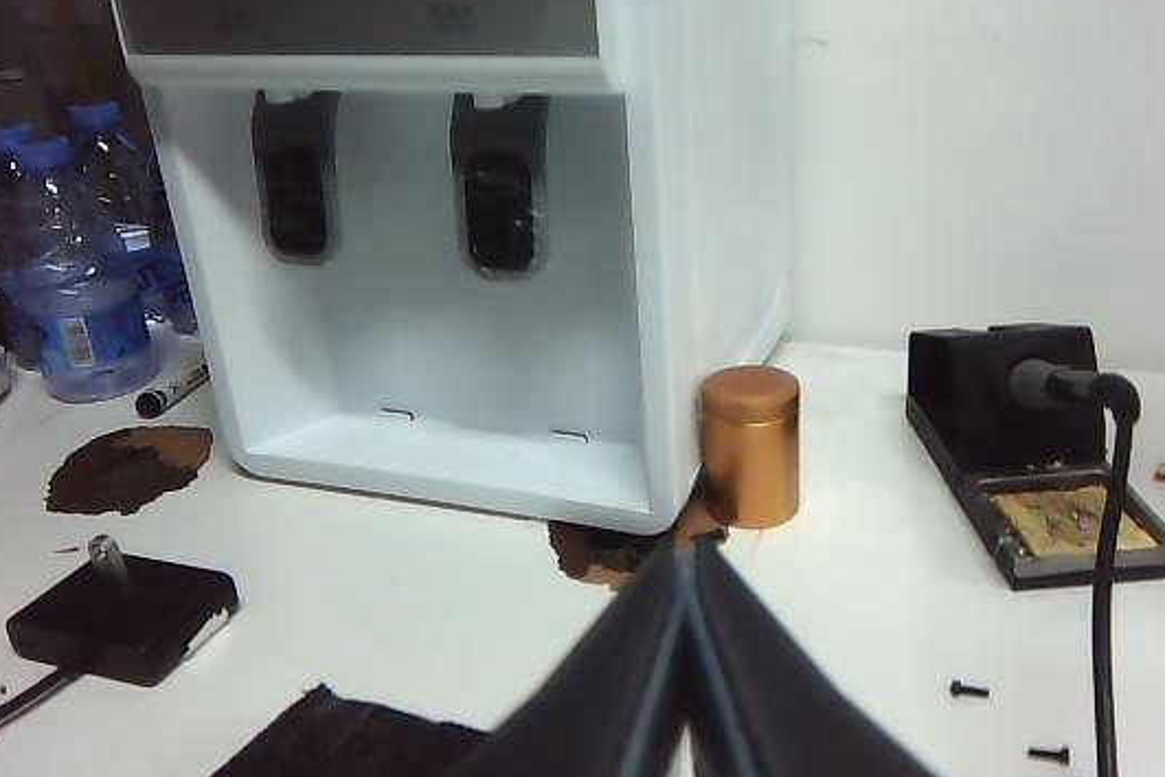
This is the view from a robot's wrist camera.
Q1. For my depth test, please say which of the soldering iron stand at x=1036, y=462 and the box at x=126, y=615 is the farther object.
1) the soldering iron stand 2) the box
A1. 1)

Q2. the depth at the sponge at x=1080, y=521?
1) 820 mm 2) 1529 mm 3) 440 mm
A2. 3)

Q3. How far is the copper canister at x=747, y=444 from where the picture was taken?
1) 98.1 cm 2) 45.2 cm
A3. 2)

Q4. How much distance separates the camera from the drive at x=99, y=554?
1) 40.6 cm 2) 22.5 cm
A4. 1)

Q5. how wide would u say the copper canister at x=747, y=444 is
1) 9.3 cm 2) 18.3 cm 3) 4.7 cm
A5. 3)

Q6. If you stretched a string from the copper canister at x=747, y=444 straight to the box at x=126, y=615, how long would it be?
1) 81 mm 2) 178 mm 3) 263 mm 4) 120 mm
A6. 3)

